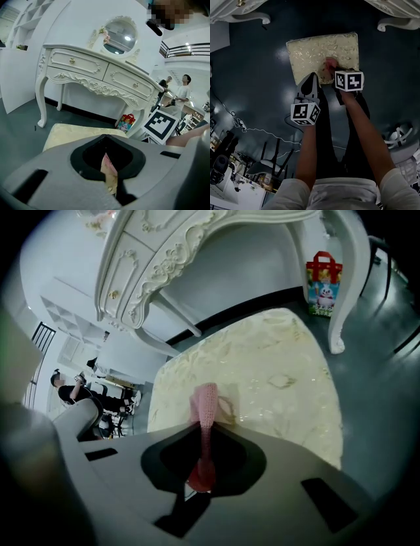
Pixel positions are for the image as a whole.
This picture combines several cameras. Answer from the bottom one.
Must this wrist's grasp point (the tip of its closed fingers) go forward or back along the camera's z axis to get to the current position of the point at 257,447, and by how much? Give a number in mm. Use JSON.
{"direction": "back", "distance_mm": 52}

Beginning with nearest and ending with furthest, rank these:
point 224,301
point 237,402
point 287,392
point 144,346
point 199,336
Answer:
point 287,392 < point 237,402 < point 144,346 < point 224,301 < point 199,336

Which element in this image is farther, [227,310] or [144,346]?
[227,310]

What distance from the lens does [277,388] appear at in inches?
3.07

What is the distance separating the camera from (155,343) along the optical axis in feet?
1.854

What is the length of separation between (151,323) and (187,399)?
1.160 meters

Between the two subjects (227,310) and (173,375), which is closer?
(173,375)

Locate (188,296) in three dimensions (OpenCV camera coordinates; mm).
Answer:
(-149, -577, 621)

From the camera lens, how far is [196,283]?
52.4 cm

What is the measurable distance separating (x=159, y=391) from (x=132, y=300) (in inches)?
13.72

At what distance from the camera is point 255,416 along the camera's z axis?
81 mm

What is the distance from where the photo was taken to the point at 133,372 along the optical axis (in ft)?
3.056

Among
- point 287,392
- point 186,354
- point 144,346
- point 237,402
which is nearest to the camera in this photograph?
point 287,392

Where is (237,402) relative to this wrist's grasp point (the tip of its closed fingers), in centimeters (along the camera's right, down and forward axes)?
(3.7, -2.4, -1.1)

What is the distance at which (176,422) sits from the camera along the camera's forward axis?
0.456ft

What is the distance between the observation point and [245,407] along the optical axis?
0.294 feet

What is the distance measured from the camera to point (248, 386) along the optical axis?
95mm

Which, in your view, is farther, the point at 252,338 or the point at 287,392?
the point at 252,338

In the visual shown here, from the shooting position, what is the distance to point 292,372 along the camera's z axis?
73mm

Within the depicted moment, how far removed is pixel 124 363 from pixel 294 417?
1252 mm

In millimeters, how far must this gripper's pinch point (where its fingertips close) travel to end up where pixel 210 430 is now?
15

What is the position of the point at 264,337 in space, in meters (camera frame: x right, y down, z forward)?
(0.064, -0.041, 0.100)

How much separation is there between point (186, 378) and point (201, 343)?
0.222ft

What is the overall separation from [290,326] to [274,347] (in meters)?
0.035

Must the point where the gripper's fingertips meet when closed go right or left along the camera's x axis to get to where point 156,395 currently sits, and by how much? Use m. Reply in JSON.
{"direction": "left", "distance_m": 0.110}

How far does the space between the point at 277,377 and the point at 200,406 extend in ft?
0.271

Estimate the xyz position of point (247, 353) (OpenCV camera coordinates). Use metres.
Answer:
(0.044, -0.023, 0.108)
